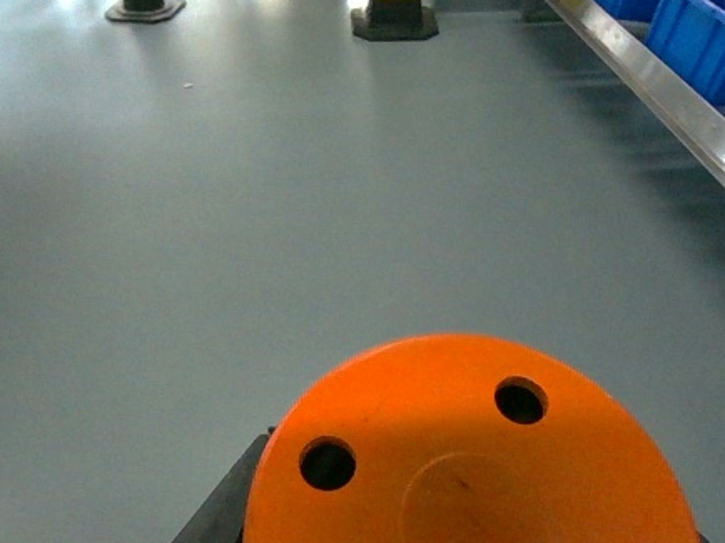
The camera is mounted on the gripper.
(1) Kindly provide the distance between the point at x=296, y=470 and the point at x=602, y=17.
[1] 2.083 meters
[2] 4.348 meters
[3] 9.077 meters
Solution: 1
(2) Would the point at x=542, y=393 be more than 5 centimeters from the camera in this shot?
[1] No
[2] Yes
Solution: 2
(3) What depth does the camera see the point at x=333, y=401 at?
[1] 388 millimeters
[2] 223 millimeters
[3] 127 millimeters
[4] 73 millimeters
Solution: 4
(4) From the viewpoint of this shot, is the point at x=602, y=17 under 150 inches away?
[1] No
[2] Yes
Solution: 2
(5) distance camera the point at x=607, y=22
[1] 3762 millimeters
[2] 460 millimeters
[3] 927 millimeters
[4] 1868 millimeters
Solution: 4
